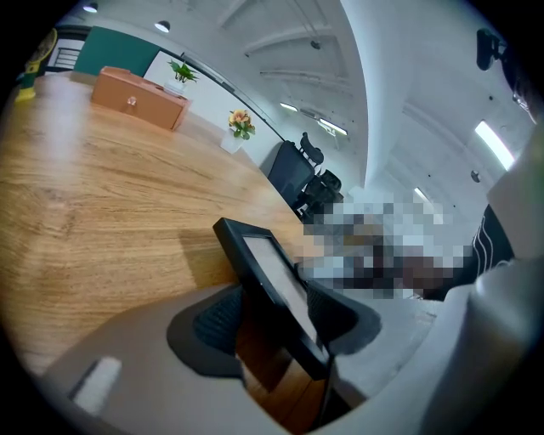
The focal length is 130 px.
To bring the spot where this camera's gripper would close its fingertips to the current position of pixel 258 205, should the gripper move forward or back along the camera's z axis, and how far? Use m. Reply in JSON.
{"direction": "forward", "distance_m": 0.168}

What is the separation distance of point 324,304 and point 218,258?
10.4 cm

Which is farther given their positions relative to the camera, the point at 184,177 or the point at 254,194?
the point at 254,194

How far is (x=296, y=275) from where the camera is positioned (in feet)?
0.529

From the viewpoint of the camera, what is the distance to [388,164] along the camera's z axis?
117.36 inches

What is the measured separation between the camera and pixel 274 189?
18.30 inches

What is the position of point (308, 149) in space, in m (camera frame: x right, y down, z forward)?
(0.312, -0.622, 1.036)

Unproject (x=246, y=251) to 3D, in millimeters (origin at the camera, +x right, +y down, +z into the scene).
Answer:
(-21, 26, 99)

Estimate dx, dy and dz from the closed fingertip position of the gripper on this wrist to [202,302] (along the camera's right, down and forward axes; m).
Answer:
(-0.046, -0.009, -0.054)

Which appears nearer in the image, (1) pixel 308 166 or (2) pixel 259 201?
(2) pixel 259 201

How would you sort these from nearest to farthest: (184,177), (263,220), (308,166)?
(184,177) → (263,220) → (308,166)

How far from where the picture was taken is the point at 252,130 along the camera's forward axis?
14.04 inches

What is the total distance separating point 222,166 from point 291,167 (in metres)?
0.935

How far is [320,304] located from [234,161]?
411 millimetres

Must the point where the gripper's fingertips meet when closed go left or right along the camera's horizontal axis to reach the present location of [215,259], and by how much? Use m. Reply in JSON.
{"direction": "left", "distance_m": 0.066}

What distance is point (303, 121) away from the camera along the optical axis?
428.5 cm

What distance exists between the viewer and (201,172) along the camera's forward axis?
0.202 meters

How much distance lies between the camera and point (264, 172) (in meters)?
1.112

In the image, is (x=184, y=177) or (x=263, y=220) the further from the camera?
(x=263, y=220)

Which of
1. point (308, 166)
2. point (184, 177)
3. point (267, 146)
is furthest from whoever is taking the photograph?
point (308, 166)

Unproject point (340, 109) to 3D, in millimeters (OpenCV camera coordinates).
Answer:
(1845, -3073, 2653)

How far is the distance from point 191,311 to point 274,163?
108.3 cm

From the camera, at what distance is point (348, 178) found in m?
3.995

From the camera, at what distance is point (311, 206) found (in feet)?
5.524

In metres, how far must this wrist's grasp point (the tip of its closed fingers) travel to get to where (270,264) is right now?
0.017

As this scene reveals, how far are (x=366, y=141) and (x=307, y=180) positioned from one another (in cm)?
161.5

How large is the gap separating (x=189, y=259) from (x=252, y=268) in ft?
0.196
